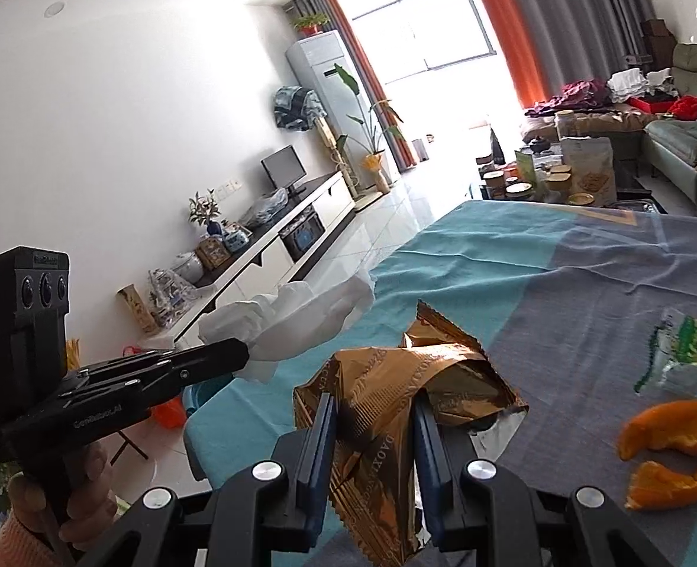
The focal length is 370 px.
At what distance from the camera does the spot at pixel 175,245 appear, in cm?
200.0 centimetres, roughly.

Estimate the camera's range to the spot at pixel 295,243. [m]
The depth is 2.360 metres.

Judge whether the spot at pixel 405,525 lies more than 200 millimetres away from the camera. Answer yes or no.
No.

